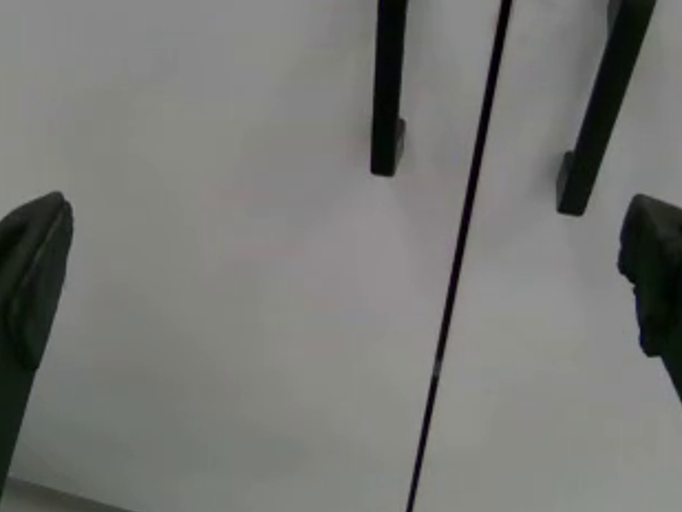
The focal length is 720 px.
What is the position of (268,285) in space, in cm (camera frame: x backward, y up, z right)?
(-41.8, -1.8, -4.4)

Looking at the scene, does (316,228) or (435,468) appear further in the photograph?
(435,468)

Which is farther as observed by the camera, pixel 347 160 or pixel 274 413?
pixel 274 413

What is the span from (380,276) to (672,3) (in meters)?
0.192

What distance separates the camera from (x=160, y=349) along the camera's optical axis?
0.492 metres

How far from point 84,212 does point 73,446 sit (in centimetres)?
31.3

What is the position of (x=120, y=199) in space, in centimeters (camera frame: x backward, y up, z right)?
(-39.5, 3.1, -12.4)

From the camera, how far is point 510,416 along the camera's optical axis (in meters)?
0.452

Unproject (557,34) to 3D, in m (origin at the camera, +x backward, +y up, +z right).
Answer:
(-0.278, 0.085, 0.082)

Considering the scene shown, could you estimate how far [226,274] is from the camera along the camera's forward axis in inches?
16.55

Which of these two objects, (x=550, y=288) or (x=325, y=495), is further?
(x=325, y=495)

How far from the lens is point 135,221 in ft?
1.331

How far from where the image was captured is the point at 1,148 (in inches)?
15.37

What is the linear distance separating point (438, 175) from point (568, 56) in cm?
8.0

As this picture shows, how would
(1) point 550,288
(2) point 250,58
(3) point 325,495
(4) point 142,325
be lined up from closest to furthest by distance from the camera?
(2) point 250,58 < (1) point 550,288 < (4) point 142,325 < (3) point 325,495

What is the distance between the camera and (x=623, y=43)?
9.90 inches

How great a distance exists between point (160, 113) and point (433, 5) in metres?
0.144

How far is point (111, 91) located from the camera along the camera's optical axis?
343mm

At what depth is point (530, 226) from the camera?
1.133 feet

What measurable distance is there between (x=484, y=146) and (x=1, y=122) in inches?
9.97

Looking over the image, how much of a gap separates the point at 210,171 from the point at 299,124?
0.199 ft

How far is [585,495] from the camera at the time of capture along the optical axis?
0.494 metres

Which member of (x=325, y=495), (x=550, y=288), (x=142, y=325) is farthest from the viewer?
(x=325, y=495)
